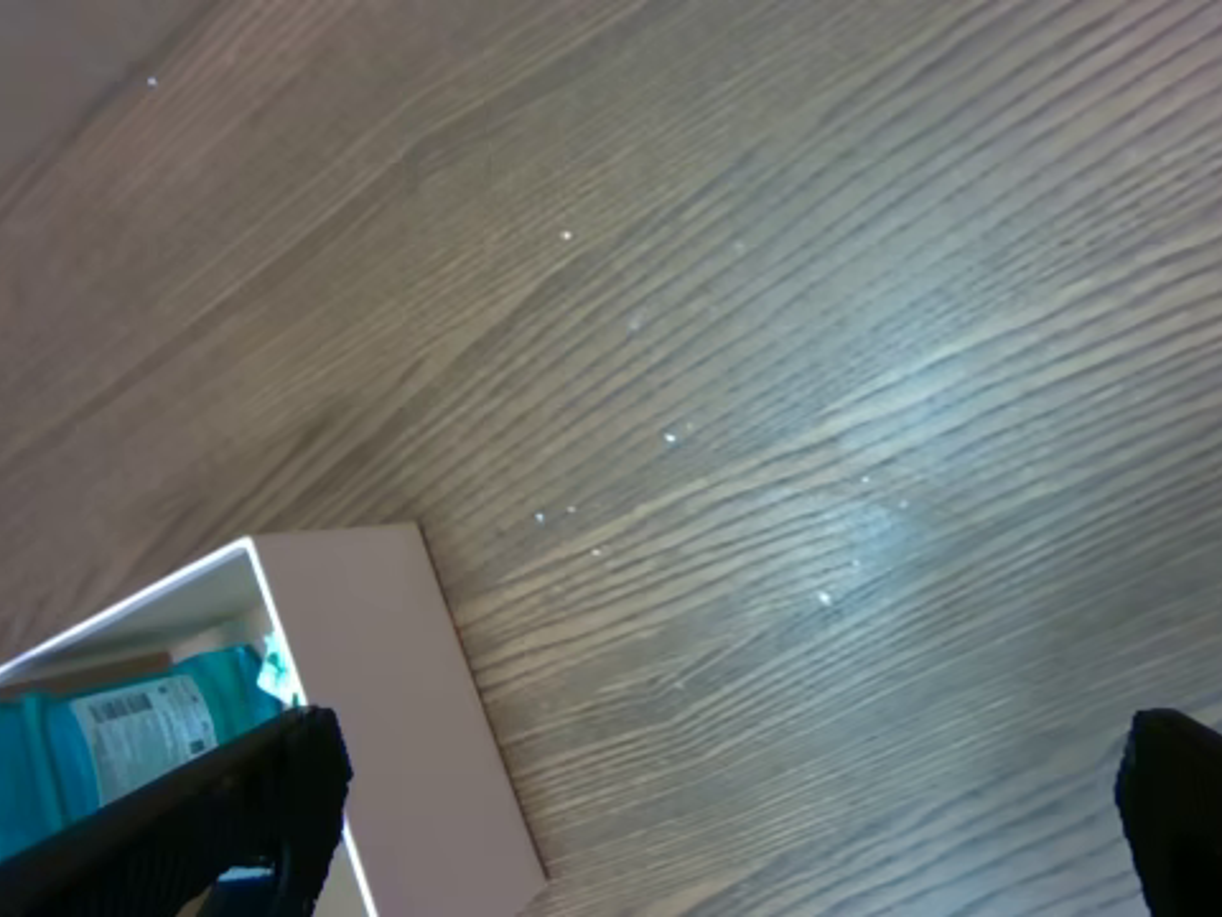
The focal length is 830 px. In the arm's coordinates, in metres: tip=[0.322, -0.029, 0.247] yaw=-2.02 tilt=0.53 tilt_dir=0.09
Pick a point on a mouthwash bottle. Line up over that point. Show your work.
Mouthwash bottle: at (42, 755)
Where the gripper would land: (901, 552)
Gap right in the picture ≈ -0.329 m
Gap up in the picture ≈ -0.083 m
Picture right, in the arm's axes = (cos(yaw), sin(yaw)) = (cos(-2.02), sin(-2.02)) = (-0.434, -0.901)
Picture up, in the arm's axes = (-sin(yaw), cos(yaw)) = (0.901, -0.434)
Move = gap right × picture right + gap up × picture up = -0.329 × (-0.434, -0.901) + (-0.083) × (0.901, -0.434) = (0.068, 0.332) m
Goal = tip + move = (0.322, -0.029) + (0.068, 0.332) = (0.390, 0.303) m
Length of the move = √(0.068² + 0.332²) = 0.339 m
Lined up already (within 0.02 m)? 0.339 ≥ 0.02, so no
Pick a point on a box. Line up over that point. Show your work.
Box: at (334, 589)
Where the gripper would land: (901, 552)
Gap right in the picture ≈ -0.226 m
Gap up in the picture ≈ -0.018 m
Picture right, in the arm's axes = (cos(yaw), sin(yaw)) = (cos(-2.02), sin(-2.02)) = (-0.434, -0.901)
Picture up, in the arm's axes = (-sin(yaw), cos(yaw)) = (0.901, -0.434)
Move = gap right × picture right + gap up × picture up = -0.226 × (-0.434, -0.901) + (-0.018) × (0.901, -0.434) = (0.082, 0.211) m
Goal = tip + move = (0.322, -0.029) + (0.082, 0.211) = (0.404, 0.182) m
Length of the move = √(0.082² + 0.211²) = 0.226 m
Lined up already (within 0.02 m)? 0.226 ≥ 0.02, so no
